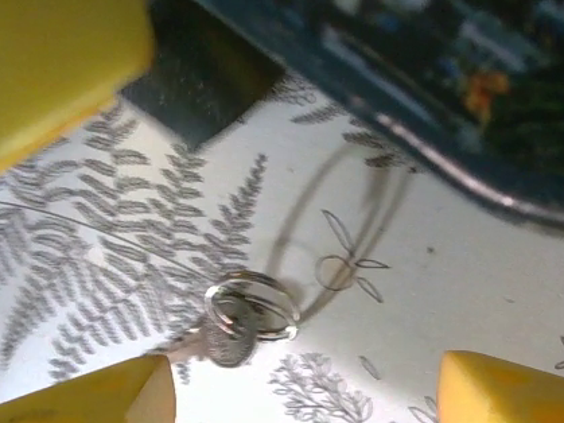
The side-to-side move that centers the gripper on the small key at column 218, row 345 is 2.1 centimeters to the left.
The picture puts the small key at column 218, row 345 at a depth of 12.8 centimeters.
